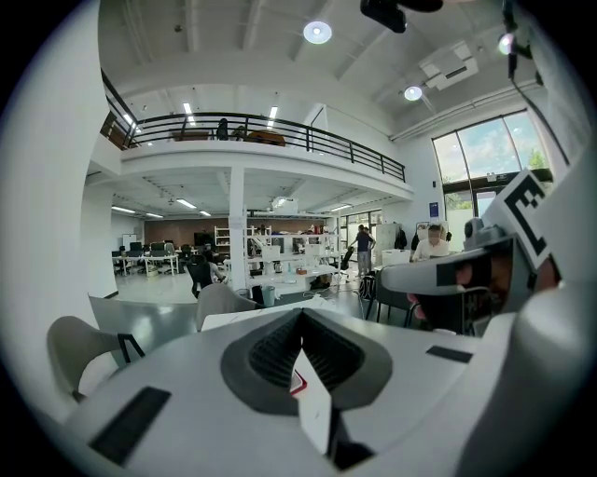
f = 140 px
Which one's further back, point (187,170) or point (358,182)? point (358,182)
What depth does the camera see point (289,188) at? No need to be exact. about 4.0 m
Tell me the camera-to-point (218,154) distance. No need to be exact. about 2.0 m
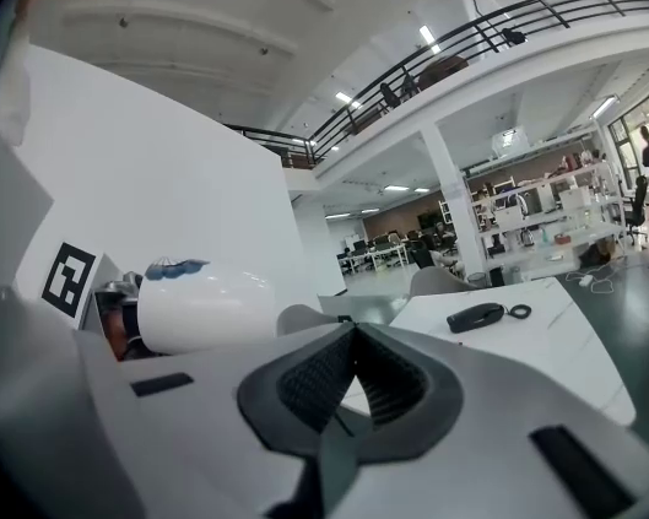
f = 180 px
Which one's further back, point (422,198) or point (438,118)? point (422,198)
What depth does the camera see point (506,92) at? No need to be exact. about 1.0 m
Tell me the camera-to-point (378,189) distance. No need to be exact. about 4.6 m
